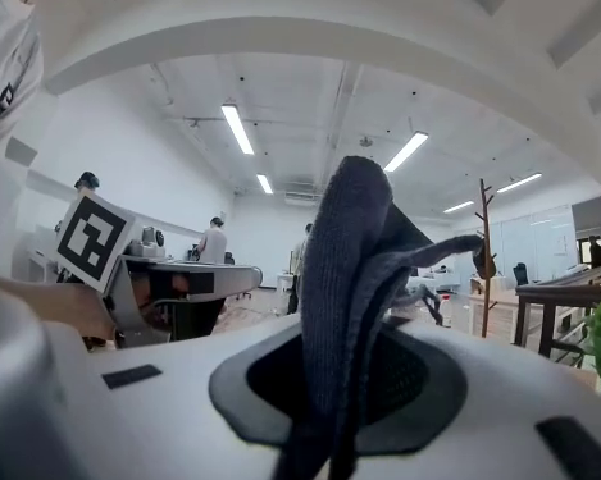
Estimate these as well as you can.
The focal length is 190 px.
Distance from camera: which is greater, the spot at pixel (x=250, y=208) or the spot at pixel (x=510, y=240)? the spot at pixel (x=250, y=208)
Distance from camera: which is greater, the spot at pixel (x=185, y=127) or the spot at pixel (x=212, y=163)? the spot at pixel (x=212, y=163)
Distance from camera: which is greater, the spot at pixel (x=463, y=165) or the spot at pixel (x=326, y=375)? the spot at pixel (x=463, y=165)
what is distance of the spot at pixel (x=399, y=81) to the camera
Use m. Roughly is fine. about 1.9 m
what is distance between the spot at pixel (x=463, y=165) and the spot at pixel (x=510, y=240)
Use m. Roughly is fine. about 2.3 m
